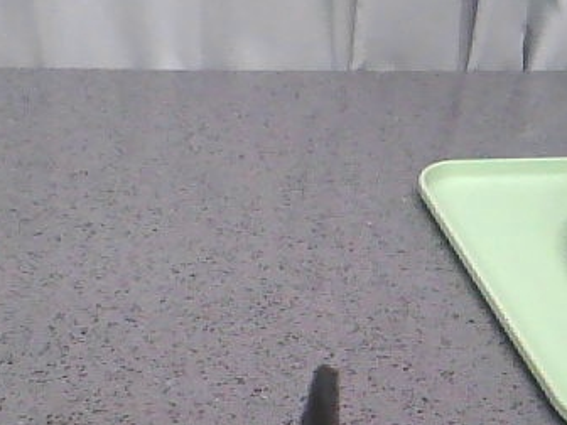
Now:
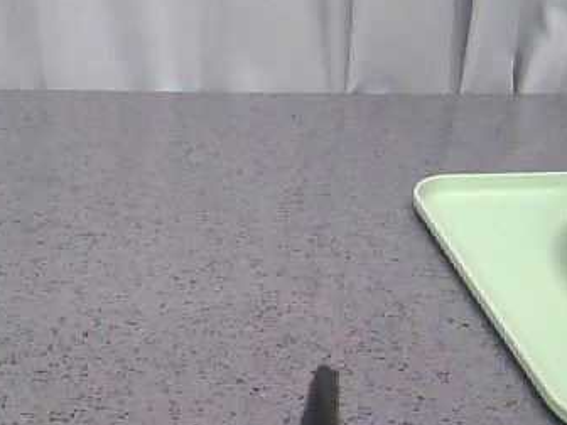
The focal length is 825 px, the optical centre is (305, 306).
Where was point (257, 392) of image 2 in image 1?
[258, 393]
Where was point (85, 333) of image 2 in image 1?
[83, 330]
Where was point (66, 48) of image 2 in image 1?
[64, 25]
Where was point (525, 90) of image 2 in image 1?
[535, 67]
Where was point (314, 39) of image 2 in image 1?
[318, 15]
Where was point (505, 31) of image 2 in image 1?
[515, 6]
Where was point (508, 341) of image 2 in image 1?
[515, 339]
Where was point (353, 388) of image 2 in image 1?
[356, 389]
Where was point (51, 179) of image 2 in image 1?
[49, 165]
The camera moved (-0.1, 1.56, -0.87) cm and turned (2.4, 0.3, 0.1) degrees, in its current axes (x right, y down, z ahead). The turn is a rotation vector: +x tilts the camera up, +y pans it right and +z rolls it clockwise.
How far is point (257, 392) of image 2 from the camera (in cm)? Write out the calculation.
Same point in image 1: (258, 393)
Lens distortion: small
With the camera's turn undone = (258, 393) rotated by (-2.4, -0.3, -0.1) degrees = (254, 428)
Disparity in y = 428 - 392 = 36 px
Pixels from centre = 428 - 306 = 122 px
Depth = (focal length * move down - pixels from centre * move ahead) / disparity = (825 * 1.56 - 122 * (-0.87)) / 36 = (1287 - (-106.14)) / 36 = 1393.14 / 36 = 38.7 cm
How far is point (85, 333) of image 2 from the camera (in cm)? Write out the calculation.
Same point in image 1: (83, 330)
Lens distortion: small
With the camera's turn undone = (83, 330) rotated by (-2.4, -0.3, -0.1) degrees = (78, 365)
Disparity in y = 365 - 333 = 32 px
Pixels from centre = 365 - 306 = 59 px
Depth = (focal length * move down - pixels from centre * move ahead) / disparity = (825 * 1.56 - 59 * (-0.87)) / 32 = (1287 - (-51.33)) / 32 = 1338.33 / 32 = 41.8 cm
